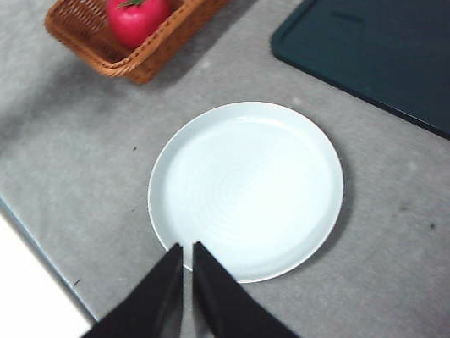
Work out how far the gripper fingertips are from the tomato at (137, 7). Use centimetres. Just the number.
41.0
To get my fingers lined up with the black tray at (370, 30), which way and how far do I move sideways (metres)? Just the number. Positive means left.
-0.195
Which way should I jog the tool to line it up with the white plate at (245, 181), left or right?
right
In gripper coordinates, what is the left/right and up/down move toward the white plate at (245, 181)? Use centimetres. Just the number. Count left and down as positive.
-5.9, 8.1
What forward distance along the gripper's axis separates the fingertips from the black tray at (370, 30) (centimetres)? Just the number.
32.5
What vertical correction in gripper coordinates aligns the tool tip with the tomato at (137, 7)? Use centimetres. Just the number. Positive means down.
-8.0
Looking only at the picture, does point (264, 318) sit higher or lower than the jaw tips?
lower
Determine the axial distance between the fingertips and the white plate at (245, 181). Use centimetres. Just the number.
24.0
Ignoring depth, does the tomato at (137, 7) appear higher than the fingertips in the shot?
yes
